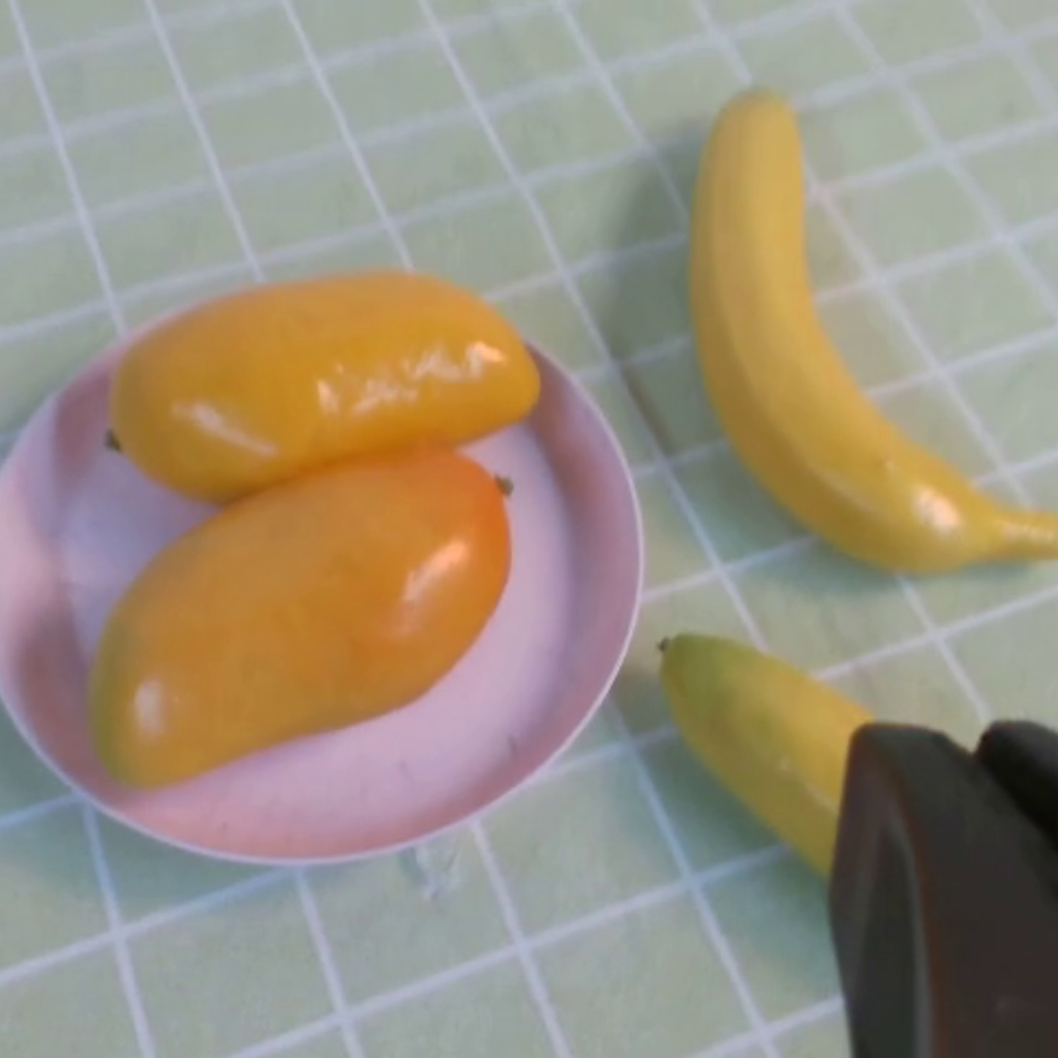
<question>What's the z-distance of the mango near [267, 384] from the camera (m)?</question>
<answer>That's 0.344 meters.</answer>
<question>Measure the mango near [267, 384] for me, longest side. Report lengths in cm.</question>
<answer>Maybe 11.2 centimeters.</answer>
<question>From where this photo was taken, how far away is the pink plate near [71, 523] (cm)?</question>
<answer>38.7 centimeters from the camera.</answer>
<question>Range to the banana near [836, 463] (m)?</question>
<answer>Roughly 0.356 meters.</answer>
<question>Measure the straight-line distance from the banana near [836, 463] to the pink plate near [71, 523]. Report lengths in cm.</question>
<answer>Straight line: 21.5 centimeters.</answer>
